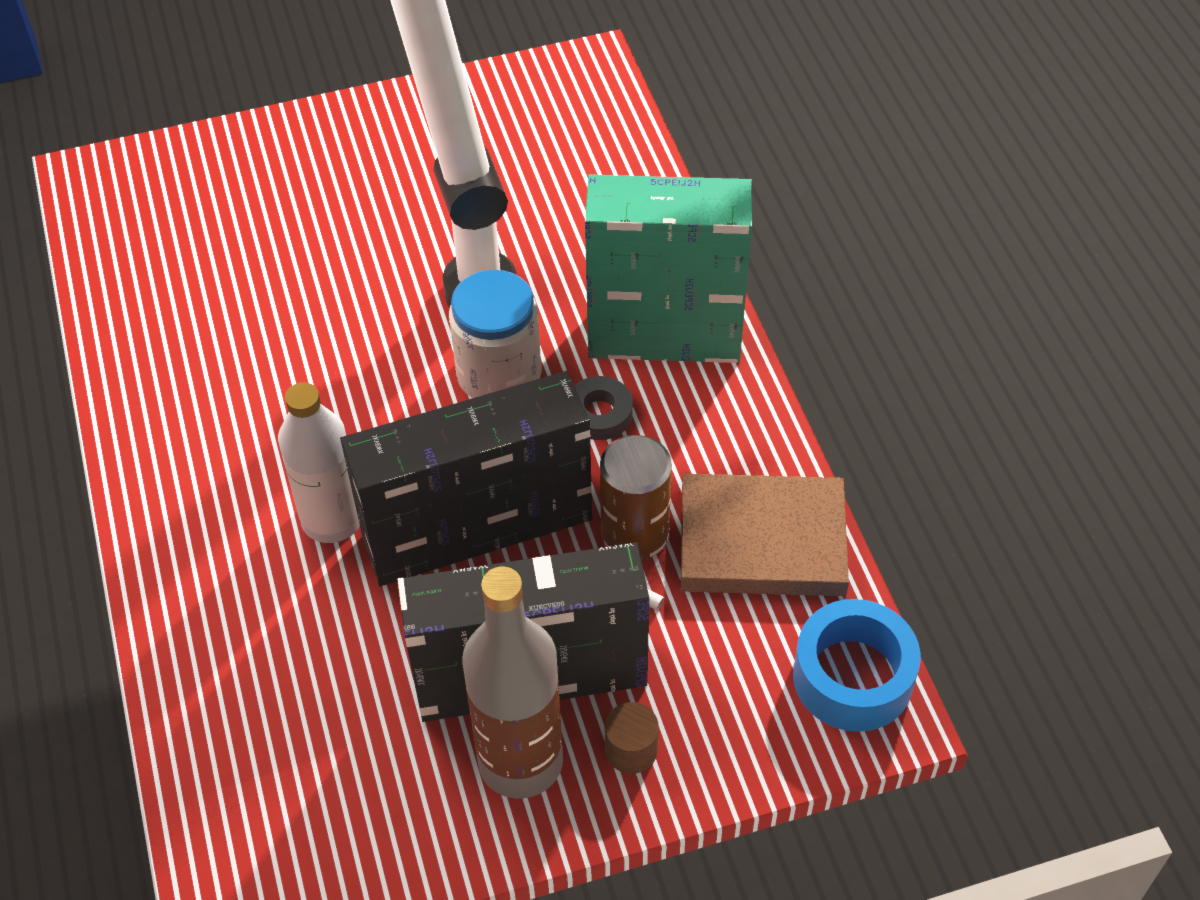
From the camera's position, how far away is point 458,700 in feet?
5.047

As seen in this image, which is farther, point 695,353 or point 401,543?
point 695,353

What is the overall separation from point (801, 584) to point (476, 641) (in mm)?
386

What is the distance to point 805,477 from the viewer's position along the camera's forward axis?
1682 millimetres

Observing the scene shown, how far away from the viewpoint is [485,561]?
1.660 metres

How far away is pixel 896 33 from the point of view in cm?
320.6

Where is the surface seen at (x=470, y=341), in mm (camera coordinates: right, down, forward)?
(-127, -107, 1691)

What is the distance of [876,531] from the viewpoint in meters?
2.562

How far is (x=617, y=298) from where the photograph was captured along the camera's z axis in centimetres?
172.4

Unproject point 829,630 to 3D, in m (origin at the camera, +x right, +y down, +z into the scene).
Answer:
(0.210, 0.165, 1.573)

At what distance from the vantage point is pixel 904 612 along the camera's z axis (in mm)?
2481

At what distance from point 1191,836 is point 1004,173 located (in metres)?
1.225

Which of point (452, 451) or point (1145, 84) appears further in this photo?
point (1145, 84)

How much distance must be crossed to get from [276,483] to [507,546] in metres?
0.245

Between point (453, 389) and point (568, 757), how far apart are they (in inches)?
17.10

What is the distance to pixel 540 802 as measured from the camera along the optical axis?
1514 mm

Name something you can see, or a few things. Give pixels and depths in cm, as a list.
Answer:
- box (558,598): 145.2 cm
